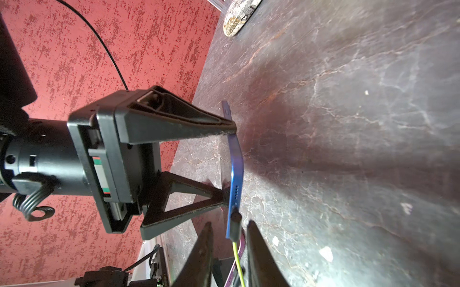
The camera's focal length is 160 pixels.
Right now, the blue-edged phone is 3.6 centimeters from the gripper tips.
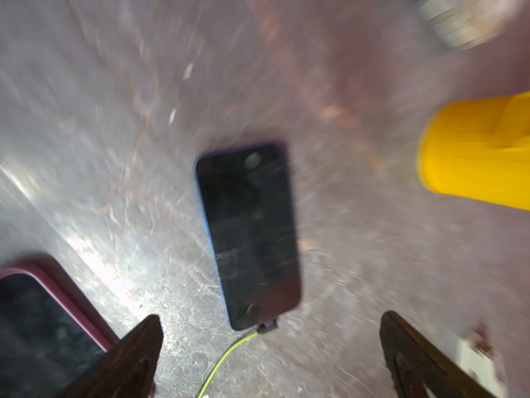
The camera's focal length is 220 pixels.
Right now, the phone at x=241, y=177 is 10.1 centimeters from the gripper tips.
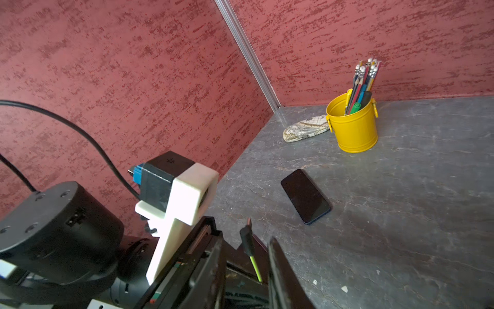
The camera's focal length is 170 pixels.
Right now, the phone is 36.7 centimeters from the gripper tips.
